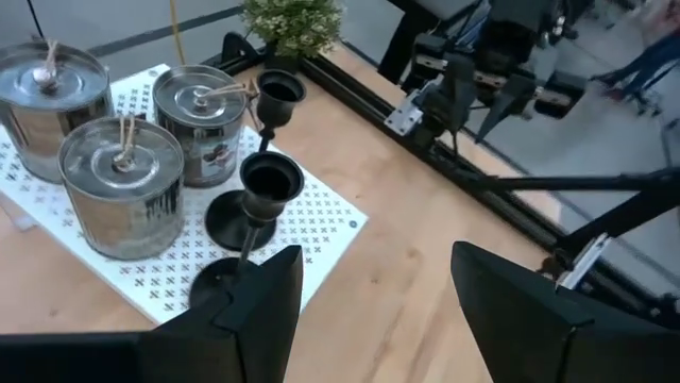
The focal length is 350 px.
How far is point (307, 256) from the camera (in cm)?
34.2
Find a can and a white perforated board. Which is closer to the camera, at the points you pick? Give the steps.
Can: pixel (202, 120), depth ≈ 28.0 cm
White perforated board: pixel (322, 222), depth ≈ 37.3 cm
Comparison: 28.0 < 37.3
Answer: can
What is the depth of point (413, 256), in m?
0.575
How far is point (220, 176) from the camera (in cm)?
34.4
